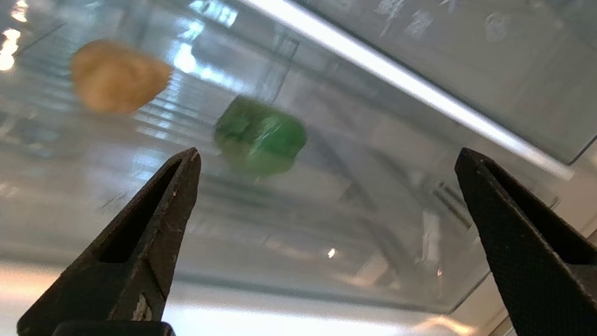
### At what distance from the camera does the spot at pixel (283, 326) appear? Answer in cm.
23.5 cm

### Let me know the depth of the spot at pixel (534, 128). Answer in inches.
9.1 in

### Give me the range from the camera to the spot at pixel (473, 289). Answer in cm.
30.6 cm

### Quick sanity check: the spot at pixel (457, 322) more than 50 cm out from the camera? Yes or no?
no

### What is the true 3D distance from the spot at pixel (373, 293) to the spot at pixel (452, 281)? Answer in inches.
3.2 in

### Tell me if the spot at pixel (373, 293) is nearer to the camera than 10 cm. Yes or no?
no

